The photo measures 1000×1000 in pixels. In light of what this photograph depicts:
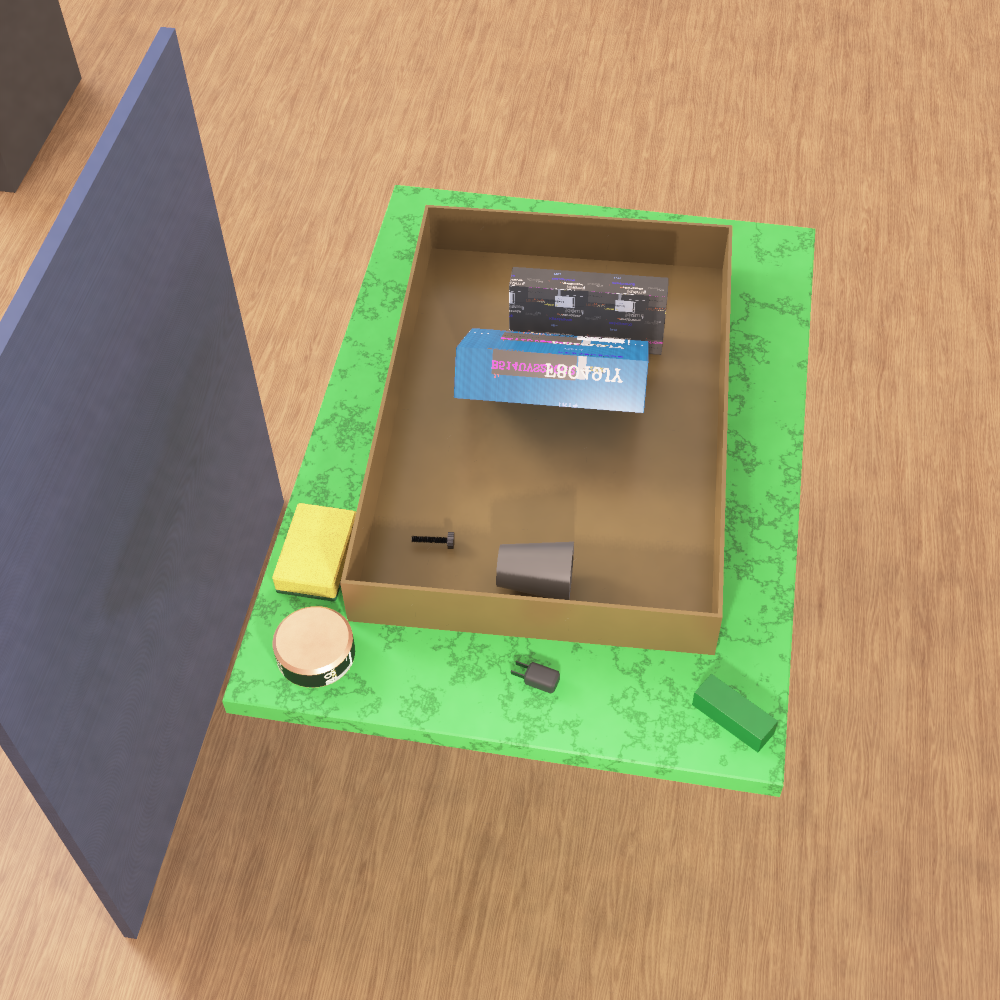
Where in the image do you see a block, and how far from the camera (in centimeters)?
(734, 713), 141.9 centimeters

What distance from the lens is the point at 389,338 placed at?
1785mm

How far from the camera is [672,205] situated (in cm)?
315.0

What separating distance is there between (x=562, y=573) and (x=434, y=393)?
0.349 metres

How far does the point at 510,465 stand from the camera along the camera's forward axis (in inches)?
65.04

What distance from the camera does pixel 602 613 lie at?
145.4 centimetres

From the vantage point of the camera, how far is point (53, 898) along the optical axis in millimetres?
2188

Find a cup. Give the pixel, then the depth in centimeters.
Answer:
(536,568), 149.3 centimeters

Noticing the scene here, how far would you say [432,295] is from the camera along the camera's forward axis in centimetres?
182.7

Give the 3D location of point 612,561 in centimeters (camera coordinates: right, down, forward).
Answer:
(12.6, 6.9, 156.6)

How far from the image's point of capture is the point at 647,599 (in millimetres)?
1534

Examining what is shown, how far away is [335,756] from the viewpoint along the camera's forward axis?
2330 millimetres

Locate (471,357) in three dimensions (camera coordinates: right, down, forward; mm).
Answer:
(-32, -162, 1586)

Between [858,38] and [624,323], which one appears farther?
[858,38]

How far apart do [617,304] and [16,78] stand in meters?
2.027

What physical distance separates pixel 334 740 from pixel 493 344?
97.7 centimetres

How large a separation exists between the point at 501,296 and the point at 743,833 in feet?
3.222

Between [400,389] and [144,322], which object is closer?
[400,389]

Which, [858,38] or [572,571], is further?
[858,38]
